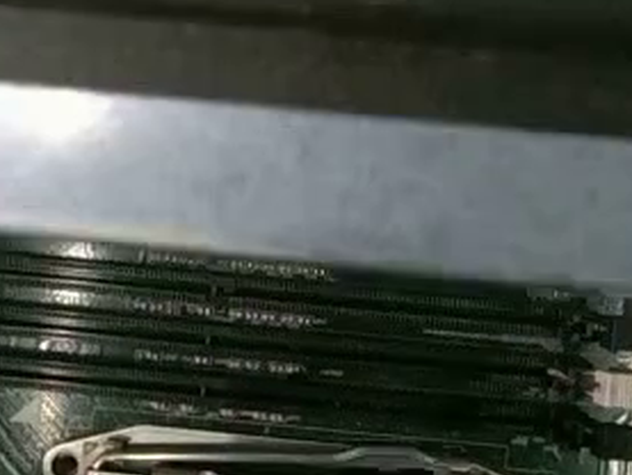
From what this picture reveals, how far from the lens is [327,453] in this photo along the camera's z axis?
188 millimetres

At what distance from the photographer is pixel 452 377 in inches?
7.39

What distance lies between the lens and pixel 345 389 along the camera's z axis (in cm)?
18.8

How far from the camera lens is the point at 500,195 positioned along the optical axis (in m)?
0.04

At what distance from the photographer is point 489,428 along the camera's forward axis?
0.617 feet

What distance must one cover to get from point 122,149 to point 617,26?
22 mm

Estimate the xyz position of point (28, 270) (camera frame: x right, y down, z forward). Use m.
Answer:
(-0.059, 0.007, 0.188)

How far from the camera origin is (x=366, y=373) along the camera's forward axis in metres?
0.19

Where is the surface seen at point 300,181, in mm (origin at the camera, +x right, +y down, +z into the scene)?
(-1, -2, 39)

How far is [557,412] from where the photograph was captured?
0.19 metres

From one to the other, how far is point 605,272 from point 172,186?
0.02m

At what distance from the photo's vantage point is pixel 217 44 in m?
0.04

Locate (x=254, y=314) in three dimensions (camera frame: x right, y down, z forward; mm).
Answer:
(-13, 15, 188)

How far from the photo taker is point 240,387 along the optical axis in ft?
0.62
